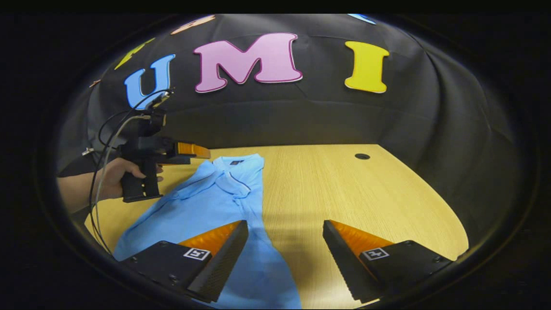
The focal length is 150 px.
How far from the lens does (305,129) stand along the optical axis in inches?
22.73

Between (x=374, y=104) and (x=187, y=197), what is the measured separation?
748 millimetres

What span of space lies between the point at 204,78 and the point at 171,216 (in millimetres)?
531

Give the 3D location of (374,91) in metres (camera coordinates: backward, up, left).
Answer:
(-0.408, 0.299, -0.375)

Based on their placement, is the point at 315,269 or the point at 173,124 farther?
the point at 173,124

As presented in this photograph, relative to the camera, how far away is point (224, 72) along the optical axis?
16.19 inches

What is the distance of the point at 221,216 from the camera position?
0.879 feet

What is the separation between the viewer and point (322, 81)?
1.406ft

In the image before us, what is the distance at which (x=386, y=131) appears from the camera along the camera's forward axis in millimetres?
518

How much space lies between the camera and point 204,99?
0.488 meters

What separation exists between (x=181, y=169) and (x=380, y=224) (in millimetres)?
675

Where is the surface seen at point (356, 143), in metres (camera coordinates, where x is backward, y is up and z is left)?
(-0.595, 0.072, -0.370)

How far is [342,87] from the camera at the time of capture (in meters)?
0.431

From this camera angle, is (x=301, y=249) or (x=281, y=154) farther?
(x=281, y=154)

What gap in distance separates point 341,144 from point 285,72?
42.1cm

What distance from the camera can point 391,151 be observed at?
548mm

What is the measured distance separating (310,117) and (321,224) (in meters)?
0.444

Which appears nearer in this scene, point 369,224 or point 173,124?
point 369,224

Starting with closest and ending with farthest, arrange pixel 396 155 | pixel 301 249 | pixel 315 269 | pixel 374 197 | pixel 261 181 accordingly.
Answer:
1. pixel 315 269
2. pixel 301 249
3. pixel 374 197
4. pixel 261 181
5. pixel 396 155

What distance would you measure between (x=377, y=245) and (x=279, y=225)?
0.650 ft

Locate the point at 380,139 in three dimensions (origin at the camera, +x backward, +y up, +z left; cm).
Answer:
(-55.7, 10.3, -49.6)

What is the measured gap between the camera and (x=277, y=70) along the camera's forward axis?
41.4 centimetres

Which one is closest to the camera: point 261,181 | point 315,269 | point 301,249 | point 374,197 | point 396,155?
point 315,269
